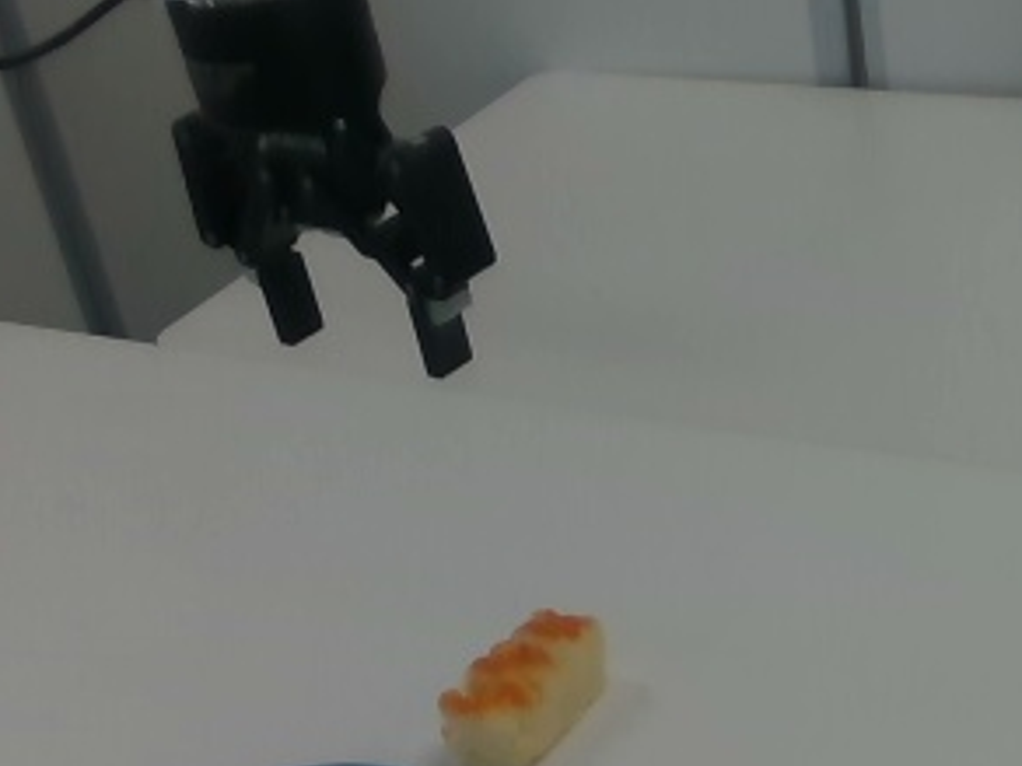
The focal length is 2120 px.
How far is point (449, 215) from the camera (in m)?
0.83
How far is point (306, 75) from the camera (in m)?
0.81
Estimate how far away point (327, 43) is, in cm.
81.1
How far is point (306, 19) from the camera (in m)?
0.80
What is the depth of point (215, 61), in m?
0.81
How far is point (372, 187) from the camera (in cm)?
84.2
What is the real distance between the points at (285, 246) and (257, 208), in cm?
4.2
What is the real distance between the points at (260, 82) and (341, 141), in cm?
3.9
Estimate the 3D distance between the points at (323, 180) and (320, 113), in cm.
3.3
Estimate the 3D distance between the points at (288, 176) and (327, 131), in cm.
3.9
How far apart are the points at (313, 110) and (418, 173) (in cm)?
4.7
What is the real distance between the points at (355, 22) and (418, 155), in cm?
5.8
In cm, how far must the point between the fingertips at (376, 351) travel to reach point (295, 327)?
4.5
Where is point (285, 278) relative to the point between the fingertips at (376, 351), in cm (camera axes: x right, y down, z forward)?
-4.1, -3.3, 0.8
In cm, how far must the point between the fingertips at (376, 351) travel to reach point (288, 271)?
5.4
